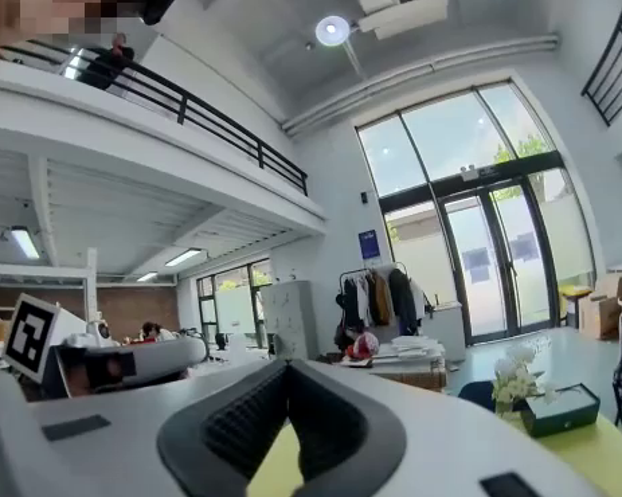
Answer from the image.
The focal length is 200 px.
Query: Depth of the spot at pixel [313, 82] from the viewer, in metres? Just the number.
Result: 3.84
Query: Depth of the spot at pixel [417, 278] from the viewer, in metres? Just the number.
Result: 3.18
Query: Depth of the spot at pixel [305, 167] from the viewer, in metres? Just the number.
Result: 4.16
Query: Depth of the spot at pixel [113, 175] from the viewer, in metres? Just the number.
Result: 1.39
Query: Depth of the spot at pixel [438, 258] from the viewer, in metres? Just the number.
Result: 3.06
